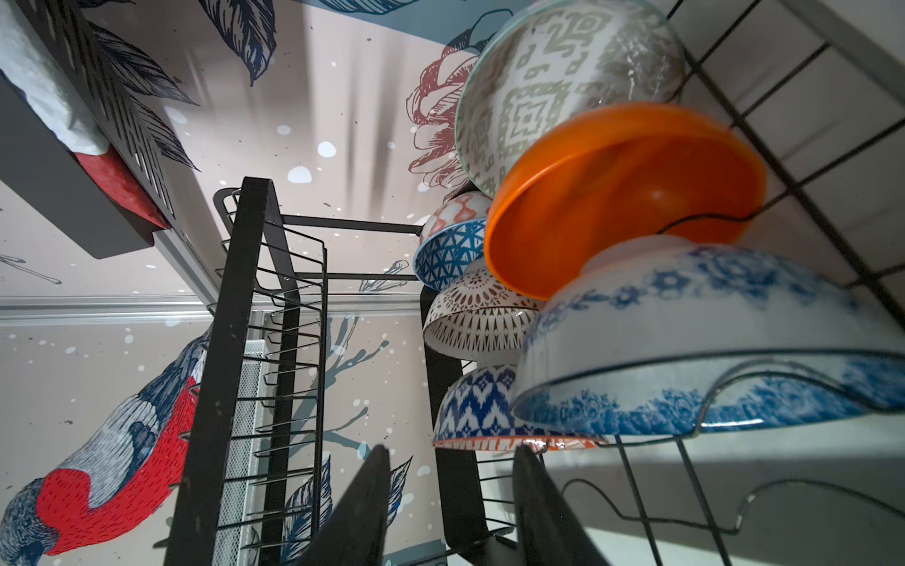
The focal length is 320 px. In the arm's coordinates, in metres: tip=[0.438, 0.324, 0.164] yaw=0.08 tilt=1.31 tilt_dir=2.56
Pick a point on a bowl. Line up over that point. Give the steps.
Bowl: pixel (576, 55)
Where the gripper would land: (753, 425)
Offset right in the image ≈ -0.036 m
Offset up in the image ≈ 0.187 m
Image right, in the arm's axes = (cos(yaw), sin(yaw)) = (cos(0.08), sin(0.08)) = (0.997, 0.080)
Image up, in the arm's axes = (-sin(yaw), cos(yaw)) = (-0.080, 0.997)
Move = offset right · image right + offset up · image up = -0.036 · (0.997, 0.080) + 0.187 · (-0.080, 0.997) = (-0.051, 0.184) m
Target = tip + move = (0.438, 0.324) + (-0.051, 0.184) = (0.387, 0.508) m
Distance to move = √((-0.051)² + 0.184²) = 0.191 m
Already lined up (within 0.02 m)? 0.191 ≥ 0.02, so no
